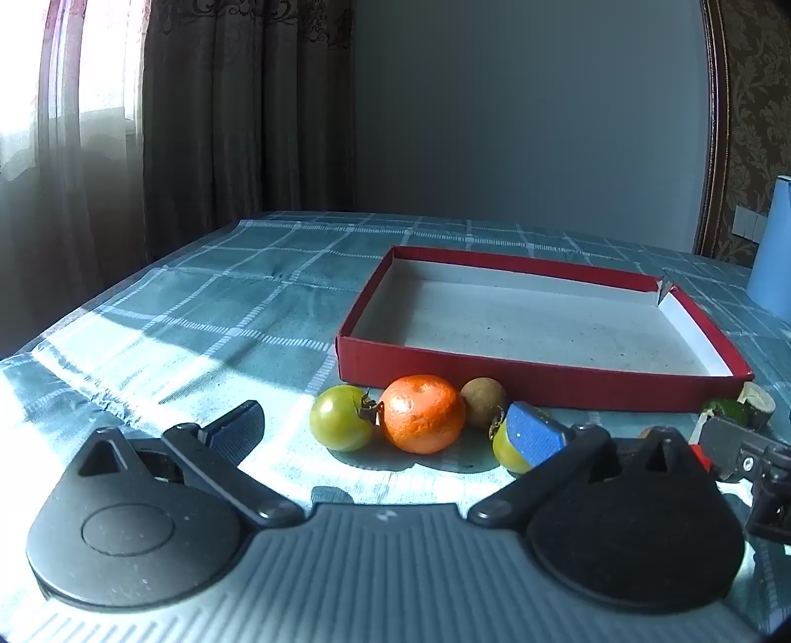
If the green tomato at 341,418 tows the small brown fruit at 483,402 behind it, which way is the pair heading in the image, left or right?
left
If the robot grabbed the small brown fruit at 483,402 when it meant to grab the green tomato at 341,418, did it err to the left or right?
right
